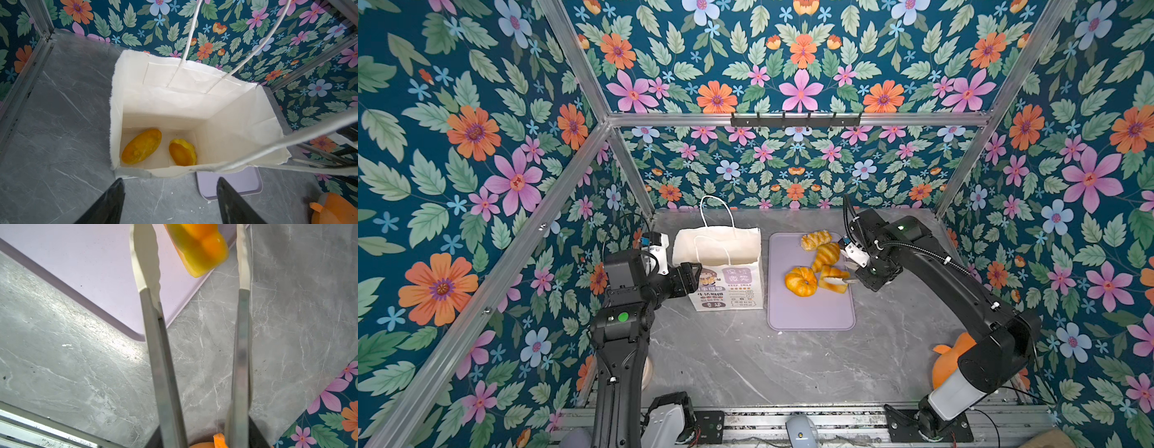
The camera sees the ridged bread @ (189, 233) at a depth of 161 mm.
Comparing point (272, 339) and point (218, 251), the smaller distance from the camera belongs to point (218, 251).
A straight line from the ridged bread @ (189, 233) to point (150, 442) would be 164 mm long.
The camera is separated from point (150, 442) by 76 mm.
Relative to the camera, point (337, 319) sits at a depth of 290 mm.
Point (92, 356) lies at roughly 282 mm from the camera.
